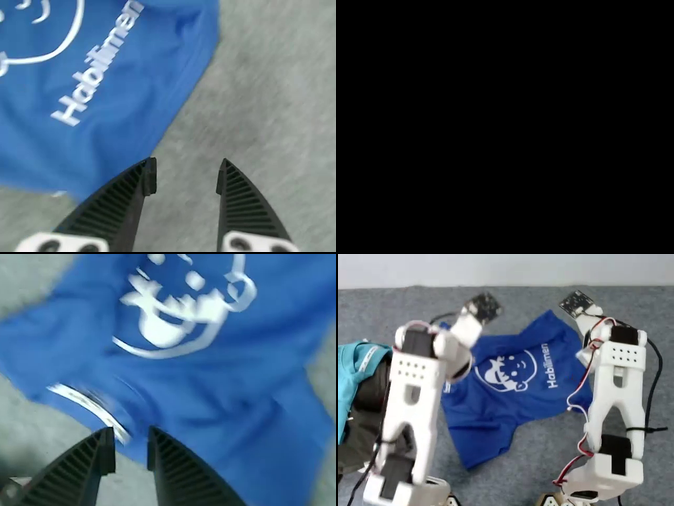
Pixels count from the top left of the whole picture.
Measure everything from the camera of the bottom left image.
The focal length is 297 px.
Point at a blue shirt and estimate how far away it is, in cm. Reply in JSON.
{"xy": [199, 378], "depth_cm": 25.9}
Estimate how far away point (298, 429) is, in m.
0.248
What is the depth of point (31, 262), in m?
0.292
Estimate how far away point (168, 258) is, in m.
0.259
